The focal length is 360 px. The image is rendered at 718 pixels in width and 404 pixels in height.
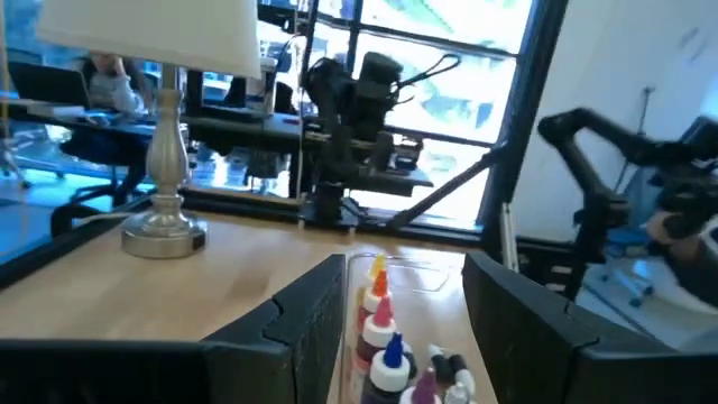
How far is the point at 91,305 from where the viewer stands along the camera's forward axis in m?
0.422

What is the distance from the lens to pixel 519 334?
72 mm

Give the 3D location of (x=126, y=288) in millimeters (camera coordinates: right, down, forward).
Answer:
(-304, 107, 465)

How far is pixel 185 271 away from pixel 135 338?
14.2 cm

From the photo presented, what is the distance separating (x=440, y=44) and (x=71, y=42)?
3.568 meters

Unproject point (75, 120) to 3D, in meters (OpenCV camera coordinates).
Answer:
(-1.514, -0.452, 1.900)

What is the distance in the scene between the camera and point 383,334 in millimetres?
298

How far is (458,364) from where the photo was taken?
40.5cm

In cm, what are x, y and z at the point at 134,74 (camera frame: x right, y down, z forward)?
(-153.7, -88.7, 242.6)

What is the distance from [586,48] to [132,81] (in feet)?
10.845

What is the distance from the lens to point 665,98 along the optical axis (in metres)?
2.846

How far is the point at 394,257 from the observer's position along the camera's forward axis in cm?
69.9

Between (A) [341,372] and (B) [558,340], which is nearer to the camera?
(B) [558,340]

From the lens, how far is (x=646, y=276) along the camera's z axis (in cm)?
286.8

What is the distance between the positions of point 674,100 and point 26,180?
5.506 meters

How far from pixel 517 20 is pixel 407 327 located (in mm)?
3795

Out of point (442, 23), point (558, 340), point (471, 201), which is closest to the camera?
point (558, 340)

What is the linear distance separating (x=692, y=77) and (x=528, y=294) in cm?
385.8

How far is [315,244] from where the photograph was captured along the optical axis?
706mm

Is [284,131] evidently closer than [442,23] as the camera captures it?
Yes

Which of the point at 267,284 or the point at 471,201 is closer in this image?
the point at 267,284

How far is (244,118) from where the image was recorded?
3.672 ft

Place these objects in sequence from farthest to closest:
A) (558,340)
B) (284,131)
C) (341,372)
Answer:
1. (284,131)
2. (341,372)
3. (558,340)
